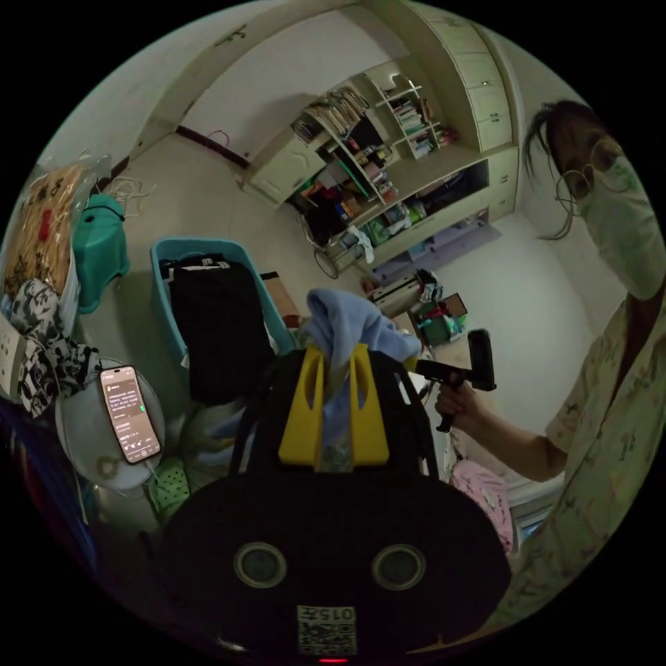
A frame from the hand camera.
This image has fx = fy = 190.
sensor-to-spot at pixel 353,200 distance	2.54 m
the spot at pixel 478,301 depth from viewpoint	2.92 m
the spot at pixel 411,293 depth estimate	3.20 m
3D dist the spot at pixel 353,200 to the spot at pixel 438,327	2.45 m
